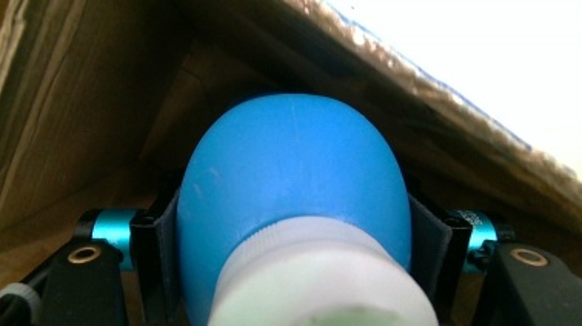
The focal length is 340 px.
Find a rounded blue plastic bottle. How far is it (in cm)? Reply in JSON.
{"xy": [293, 211], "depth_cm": 7.3}
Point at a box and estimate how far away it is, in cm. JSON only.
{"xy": [156, 59], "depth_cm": 16.4}
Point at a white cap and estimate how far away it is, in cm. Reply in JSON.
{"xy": [322, 306], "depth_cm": 5.0}
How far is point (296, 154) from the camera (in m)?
0.079
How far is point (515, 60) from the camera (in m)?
0.219
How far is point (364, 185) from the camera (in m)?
0.080
